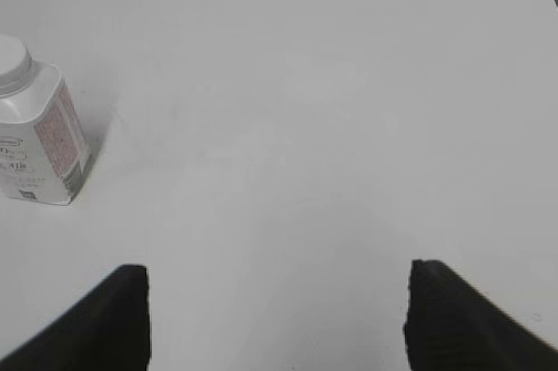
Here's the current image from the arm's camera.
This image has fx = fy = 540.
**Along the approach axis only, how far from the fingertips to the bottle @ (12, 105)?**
approx. 0.240 metres

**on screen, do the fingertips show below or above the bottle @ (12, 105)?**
below

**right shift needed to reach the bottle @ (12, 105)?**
no

